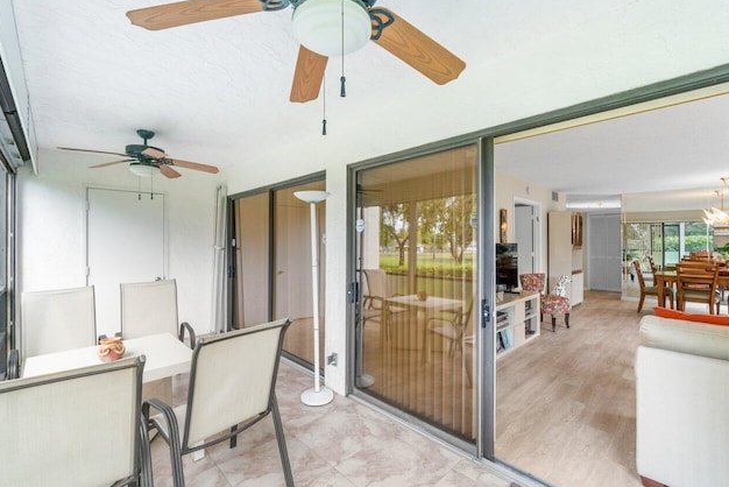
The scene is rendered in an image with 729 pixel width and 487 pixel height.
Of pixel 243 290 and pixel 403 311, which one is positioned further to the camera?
pixel 243 290

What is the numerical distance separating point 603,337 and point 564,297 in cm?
72

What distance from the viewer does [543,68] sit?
1797mm

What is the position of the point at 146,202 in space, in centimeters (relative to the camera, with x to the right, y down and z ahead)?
(-296, -56, 452)

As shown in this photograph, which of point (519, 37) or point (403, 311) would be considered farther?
point (403, 311)

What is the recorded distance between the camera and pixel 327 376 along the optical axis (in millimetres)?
3201

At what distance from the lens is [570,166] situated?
15.0 ft

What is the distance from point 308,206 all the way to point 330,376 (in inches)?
69.0

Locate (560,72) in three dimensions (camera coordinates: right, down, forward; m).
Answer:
(1.03, -0.89, 1.74)

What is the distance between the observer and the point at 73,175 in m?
4.02

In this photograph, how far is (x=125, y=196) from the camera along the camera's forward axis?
4.37 meters

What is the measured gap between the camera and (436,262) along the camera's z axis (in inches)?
94.0

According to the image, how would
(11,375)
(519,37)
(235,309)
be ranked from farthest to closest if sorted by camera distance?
(235,309) → (11,375) → (519,37)

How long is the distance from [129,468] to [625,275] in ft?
30.8

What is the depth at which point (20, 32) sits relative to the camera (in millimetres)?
1702

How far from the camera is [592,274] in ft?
30.4

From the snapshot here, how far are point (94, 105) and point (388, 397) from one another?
10.9 feet

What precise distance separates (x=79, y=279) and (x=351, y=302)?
3513 mm

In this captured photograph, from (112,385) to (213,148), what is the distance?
319cm

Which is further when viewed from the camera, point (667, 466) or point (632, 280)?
point (632, 280)

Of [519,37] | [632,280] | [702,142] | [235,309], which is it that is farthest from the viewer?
[632,280]

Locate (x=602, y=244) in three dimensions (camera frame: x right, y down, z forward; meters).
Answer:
(6.53, 0.01, 9.11)

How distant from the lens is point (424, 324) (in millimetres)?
2482
